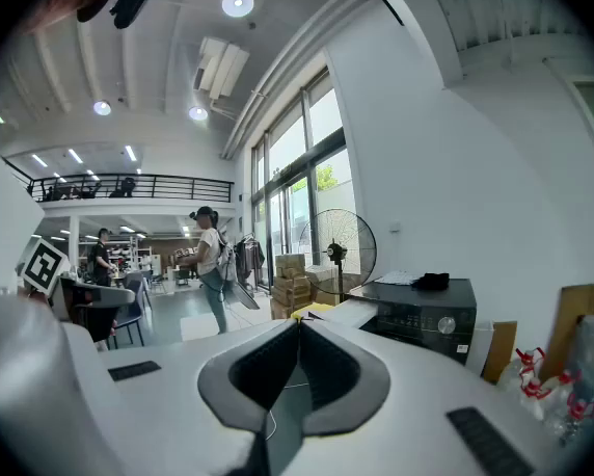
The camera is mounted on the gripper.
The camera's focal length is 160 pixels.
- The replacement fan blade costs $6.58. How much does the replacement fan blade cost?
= The replacement fan blade costs $6.58.
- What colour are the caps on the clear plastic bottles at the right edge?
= The caps on the bottles are red.
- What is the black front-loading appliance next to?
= A white wall
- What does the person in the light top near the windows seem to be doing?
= Standing or walking, wearing a backpack
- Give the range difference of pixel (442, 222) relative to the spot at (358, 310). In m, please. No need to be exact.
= 0.3
